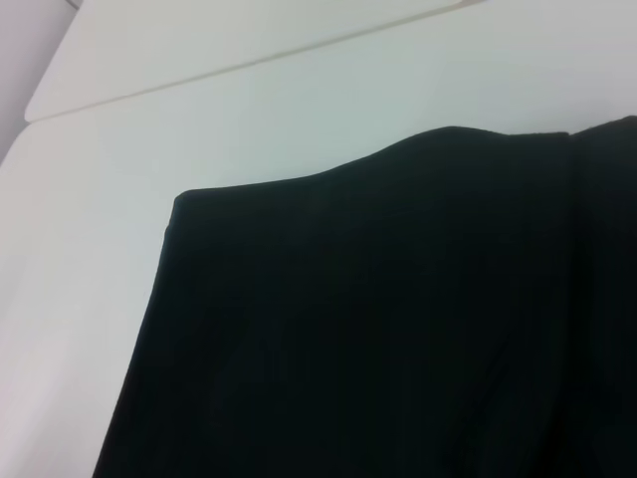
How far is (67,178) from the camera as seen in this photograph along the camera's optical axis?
1.799 ft

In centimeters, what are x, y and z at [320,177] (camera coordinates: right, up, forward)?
(-0.2, 3.4, 32.6)

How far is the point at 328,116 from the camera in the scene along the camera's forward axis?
363 mm

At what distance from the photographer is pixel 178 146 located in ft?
1.492

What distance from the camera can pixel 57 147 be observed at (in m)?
0.598

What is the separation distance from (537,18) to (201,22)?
0.325 meters

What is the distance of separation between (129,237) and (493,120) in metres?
0.270

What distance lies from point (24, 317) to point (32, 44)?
1.429 ft

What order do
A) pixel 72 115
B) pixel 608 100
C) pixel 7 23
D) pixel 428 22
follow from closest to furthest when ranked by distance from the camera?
pixel 608 100 < pixel 428 22 < pixel 72 115 < pixel 7 23

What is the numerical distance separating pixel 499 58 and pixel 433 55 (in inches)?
1.66

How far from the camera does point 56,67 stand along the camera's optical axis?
0.712m

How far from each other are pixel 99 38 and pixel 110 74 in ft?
0.315

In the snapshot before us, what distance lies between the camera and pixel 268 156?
1.248 ft

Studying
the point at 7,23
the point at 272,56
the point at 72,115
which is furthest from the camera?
the point at 7,23

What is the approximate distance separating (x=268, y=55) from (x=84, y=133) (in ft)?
0.764

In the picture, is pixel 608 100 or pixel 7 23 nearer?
pixel 608 100

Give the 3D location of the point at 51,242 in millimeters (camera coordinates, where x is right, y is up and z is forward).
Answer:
(-227, -1, 507)

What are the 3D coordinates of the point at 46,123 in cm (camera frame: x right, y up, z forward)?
(-29.6, 12.5, 64.9)

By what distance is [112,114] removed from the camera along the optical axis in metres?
0.556

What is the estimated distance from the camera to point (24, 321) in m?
0.469

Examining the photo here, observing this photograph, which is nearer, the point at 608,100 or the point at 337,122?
the point at 608,100

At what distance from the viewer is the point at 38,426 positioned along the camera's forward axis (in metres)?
0.390

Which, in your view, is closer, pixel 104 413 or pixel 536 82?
pixel 536 82
